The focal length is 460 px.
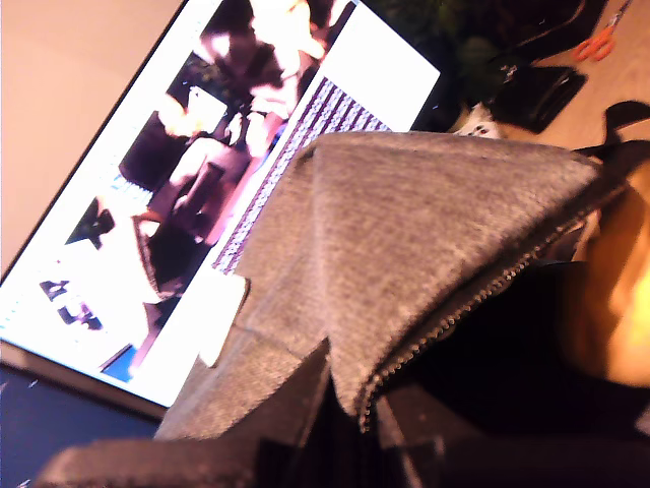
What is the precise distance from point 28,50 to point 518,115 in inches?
24.12

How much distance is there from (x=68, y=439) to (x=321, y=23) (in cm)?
53.2

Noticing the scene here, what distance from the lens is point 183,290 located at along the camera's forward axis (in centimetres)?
51.2

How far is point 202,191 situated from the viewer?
510 millimetres

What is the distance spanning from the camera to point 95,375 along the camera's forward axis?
48.3cm

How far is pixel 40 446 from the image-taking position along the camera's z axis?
45.7 centimetres

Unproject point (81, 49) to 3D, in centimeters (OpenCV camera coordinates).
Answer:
(-29.8, -23.9, 55.0)

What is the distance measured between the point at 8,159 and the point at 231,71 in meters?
0.278

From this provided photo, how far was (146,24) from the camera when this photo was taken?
1.872 ft

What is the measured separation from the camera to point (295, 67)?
537 mm

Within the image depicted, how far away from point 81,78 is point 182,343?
33.8 centimetres

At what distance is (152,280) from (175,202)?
87 mm

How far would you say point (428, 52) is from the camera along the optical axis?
0.617 m

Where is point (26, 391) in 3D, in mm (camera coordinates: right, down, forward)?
(-301, 140, 454)

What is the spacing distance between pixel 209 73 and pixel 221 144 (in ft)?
0.249

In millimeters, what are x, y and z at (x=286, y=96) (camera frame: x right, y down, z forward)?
(-53, -179, 536)

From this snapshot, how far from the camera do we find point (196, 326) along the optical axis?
1.708 ft

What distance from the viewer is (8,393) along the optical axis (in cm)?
44.6

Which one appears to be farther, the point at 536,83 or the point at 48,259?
the point at 536,83
